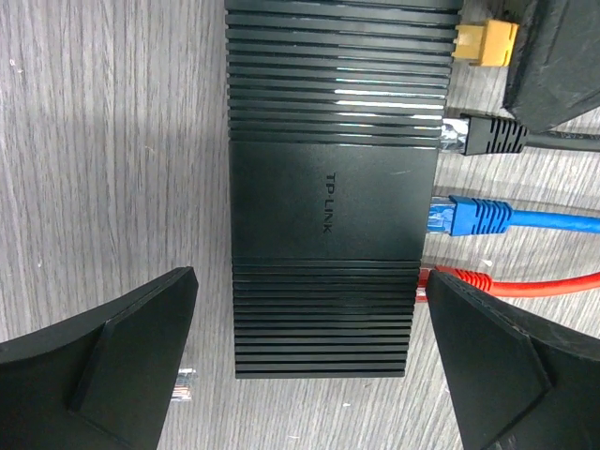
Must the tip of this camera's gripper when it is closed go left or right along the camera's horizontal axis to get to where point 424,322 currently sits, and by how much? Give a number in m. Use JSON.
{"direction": "right", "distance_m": 0.052}

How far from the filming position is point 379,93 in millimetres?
118

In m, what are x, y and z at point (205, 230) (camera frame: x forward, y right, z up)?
(0.160, -0.037, -0.002)

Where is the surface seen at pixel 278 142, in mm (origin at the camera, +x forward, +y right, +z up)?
(122, -6, 25)

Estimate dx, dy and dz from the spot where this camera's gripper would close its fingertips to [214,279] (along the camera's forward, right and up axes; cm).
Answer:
(1.8, -3.8, -0.4)

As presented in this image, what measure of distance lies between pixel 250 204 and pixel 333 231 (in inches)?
1.10

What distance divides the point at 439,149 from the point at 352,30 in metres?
0.04

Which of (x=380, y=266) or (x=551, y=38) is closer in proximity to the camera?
(x=551, y=38)

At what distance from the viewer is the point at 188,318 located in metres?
0.14

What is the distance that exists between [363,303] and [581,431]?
8.3 centimetres

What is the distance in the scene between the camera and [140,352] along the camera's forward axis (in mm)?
103

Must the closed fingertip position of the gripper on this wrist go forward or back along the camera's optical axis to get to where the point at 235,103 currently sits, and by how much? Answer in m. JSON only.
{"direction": "back", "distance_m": 0.032}

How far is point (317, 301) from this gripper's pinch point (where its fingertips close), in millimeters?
12

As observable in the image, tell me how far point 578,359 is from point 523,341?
0.65 inches

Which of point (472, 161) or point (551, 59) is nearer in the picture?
point (551, 59)

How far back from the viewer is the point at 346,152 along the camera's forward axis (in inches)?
4.84

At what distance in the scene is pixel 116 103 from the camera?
14.2 centimetres

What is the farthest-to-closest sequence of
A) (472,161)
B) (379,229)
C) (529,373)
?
(472,161) → (379,229) → (529,373)

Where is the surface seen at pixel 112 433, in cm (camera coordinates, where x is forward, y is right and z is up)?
(9.0, -4.1, -4.6)

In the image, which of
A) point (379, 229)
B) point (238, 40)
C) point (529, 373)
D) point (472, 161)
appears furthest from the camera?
point (472, 161)

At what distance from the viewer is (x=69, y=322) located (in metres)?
0.09

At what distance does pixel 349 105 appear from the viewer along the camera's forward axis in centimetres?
11.8

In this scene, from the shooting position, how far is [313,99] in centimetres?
11.8

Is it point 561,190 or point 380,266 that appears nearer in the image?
point 380,266

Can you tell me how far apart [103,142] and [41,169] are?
0.083 feet

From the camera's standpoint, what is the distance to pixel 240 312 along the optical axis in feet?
0.47

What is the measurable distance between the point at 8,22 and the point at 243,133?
0.09 m
